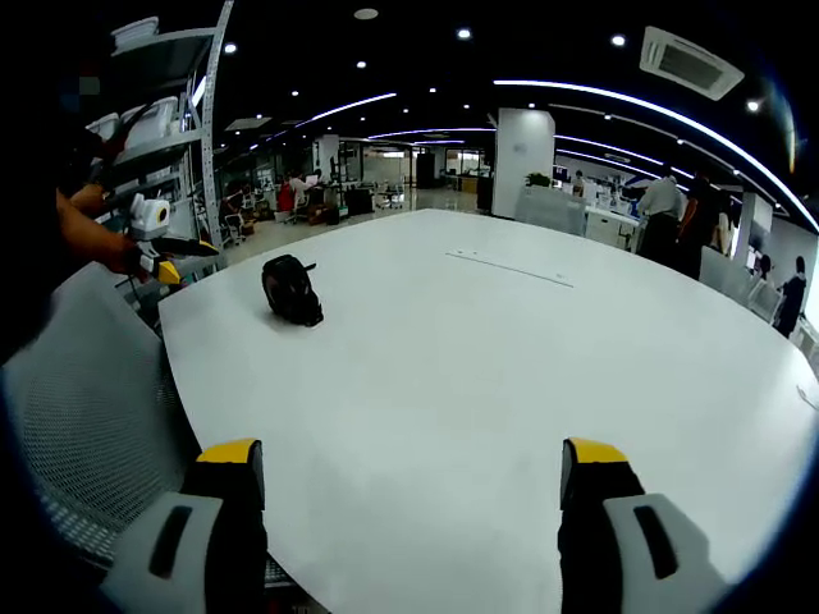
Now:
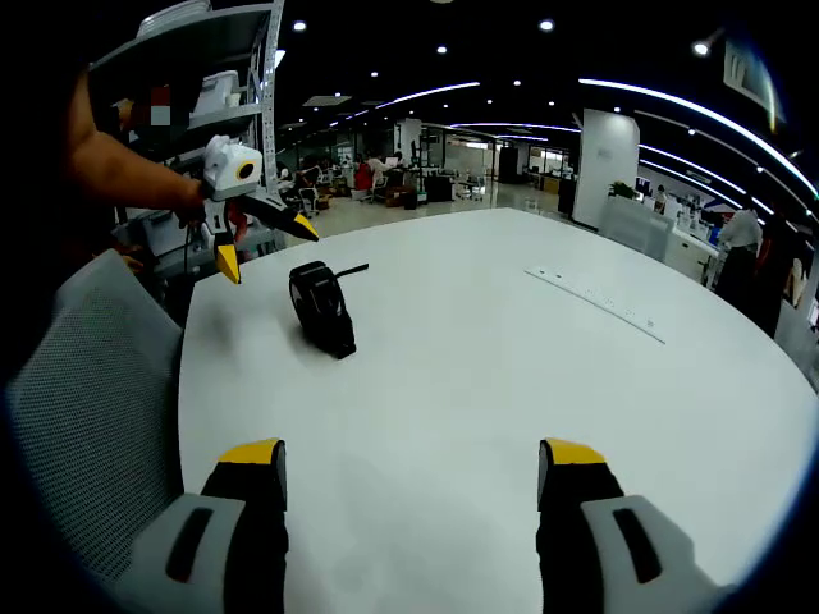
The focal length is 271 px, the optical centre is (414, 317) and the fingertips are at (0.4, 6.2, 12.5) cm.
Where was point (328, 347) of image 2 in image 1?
[302, 322]
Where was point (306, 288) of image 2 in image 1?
[281, 274]
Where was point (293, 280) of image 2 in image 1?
[268, 272]
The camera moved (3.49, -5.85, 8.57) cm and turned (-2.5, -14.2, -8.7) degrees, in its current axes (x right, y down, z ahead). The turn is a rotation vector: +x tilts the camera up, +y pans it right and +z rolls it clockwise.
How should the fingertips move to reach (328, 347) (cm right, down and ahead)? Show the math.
In image 1: (302, 322)
Lens distortion: too large to triangulate
Depth ≈ 27.8 cm
Right of the camera ≈ -9.2 cm
Down from the camera ≈ 3.2 cm
Offset = (right, down, depth) - fingertips = (-9.2, 3.2, 27.8) - (0.4, 6.2, 12.5) = (-9.6, -3.0, 15.3) cm
Is that point where the fingertips would close? no
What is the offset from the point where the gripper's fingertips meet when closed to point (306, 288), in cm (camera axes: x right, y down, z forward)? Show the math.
In image 1: (281, 274)
Lens distortion: too large to triangulate
Depth ≈ 26.0 cm
Right of the camera ≈ -11.0 cm
Down from the camera ≈ -3.0 cm
Offset = (right, down, depth) - fingertips = (-11.0, -3.0, 26.0) - (0.4, 6.2, 12.5) = (-11.4, -9.2, 13.5) cm
Is that point where the fingertips would close? no
